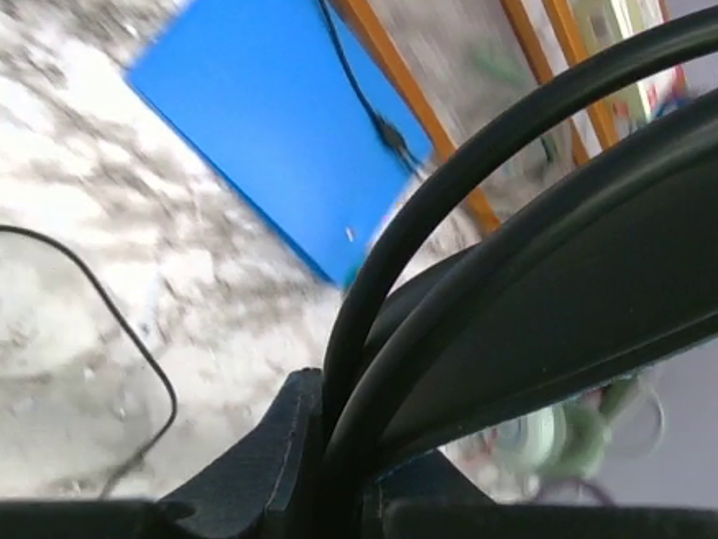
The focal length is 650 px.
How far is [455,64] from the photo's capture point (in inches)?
24.61

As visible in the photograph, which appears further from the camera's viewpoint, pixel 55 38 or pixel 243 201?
pixel 243 201

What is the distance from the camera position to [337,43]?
0.512 m

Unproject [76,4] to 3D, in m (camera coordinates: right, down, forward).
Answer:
(-0.169, -0.158, 0.395)

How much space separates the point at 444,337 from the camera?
8.6 cm

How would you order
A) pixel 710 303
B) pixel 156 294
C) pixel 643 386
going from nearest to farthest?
pixel 710 303 < pixel 156 294 < pixel 643 386

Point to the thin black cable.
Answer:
[94,281]

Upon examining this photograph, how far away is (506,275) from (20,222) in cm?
37.5

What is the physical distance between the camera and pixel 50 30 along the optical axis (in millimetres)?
387

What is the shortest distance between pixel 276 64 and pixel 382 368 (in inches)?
17.02

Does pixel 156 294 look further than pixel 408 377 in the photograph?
Yes

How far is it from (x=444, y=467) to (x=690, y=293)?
40mm

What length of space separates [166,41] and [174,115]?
4.7cm

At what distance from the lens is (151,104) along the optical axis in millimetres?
430

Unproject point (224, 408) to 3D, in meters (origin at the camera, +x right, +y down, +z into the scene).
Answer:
(-0.104, 0.108, 0.498)

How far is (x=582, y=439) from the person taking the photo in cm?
72.7

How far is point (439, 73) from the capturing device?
61.1cm

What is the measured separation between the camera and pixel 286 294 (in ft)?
1.722
